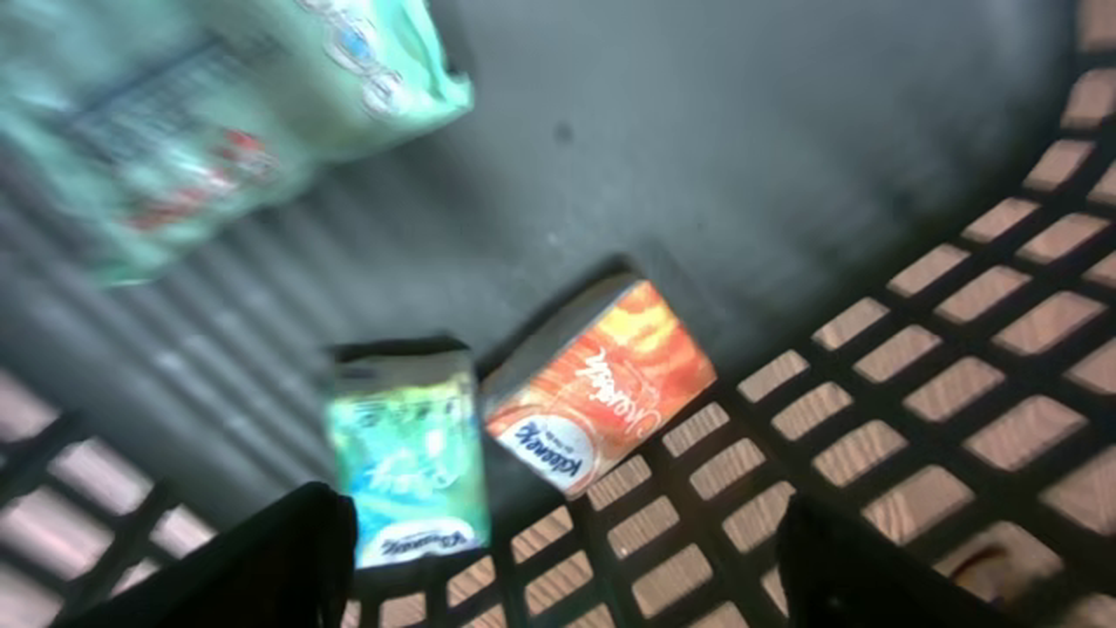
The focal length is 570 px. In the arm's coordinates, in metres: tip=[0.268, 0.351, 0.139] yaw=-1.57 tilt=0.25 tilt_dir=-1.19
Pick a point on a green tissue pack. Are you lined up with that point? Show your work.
Green tissue pack: at (405, 457)
Spot straight below the gripper: (479, 290)
Gap right in the picture ≈ -0.030 m
Gap up in the picture ≈ -0.049 m
Picture right, in the arm's axes = (cos(yaw), sin(yaw)) = (cos(-1.57), sin(-1.57)) = (0.001, -1.000)
Picture up, in the arm's axes = (-sin(yaw), cos(yaw)) = (1.000, 0.001)
Move = gap right · picture right + gap up · picture up = -0.030 · (0.001, -1.000) + (-0.049) · (1.000, 0.001) = (-0.049, 0.030) m
Goal = tip + move = (0.268, 0.351) + (-0.049, 0.030) = (0.219, 0.381) m
Length of the move = √((-0.049)² + 0.030²) = 0.057 m
Lined up (within 0.02 m)? 0.057 ≥ 0.02, so no
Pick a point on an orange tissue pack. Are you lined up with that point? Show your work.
Orange tissue pack: at (598, 382)
Spot straight below the gripper: (479, 290)
Gap right in the picture ≈ 0.038 m
Gap up in the picture ≈ -0.028 m
Picture right, in the arm's axes = (cos(yaw), sin(yaw)) = (cos(-1.57), sin(-1.57)) = (0.001, -1.000)
Picture up, in the arm's axes = (-sin(yaw), cos(yaw)) = (1.000, 0.001)
Move = gap right · picture right + gap up · picture up = 0.038 · (0.001, -1.000) + (-0.028) · (1.000, 0.001) = (-0.028, -0.038) m
Goal = tip + move = (0.268, 0.351) + (-0.028, -0.038) = (0.240, 0.313) m
Length of the move = √((-0.028)² + (-0.038)²) = 0.047 m
Lined up (within 0.02 m)? 0.047 ≥ 0.02, so no
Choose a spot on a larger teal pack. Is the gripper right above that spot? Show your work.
Larger teal pack: at (210, 105)
Spot straight below the gripper: (479, 290)
Gap right in the picture ≈ -0.070 m
Gap up in the picture ≈ 0.063 m
Picture right, in the arm's axes = (cos(yaw), sin(yaw)) = (cos(-1.57), sin(-1.57)) = (0.001, -1.000)
Picture up, in the arm's axes = (-sin(yaw), cos(yaw)) = (1.000, 0.001)
Move = gap right · picture right + gap up · picture up = -0.070 · (0.001, -1.000) + 0.063 · (1.000, 0.001) = (0.063, 0.070) m
Goal = tip + move = (0.268, 0.351) + (0.063, 0.070) = (0.331, 0.421) m
Length of the move = √(0.063² + 0.070²) = 0.094 m
Lined up (within 0.02 m)? 0.094 ≥ 0.02, so no
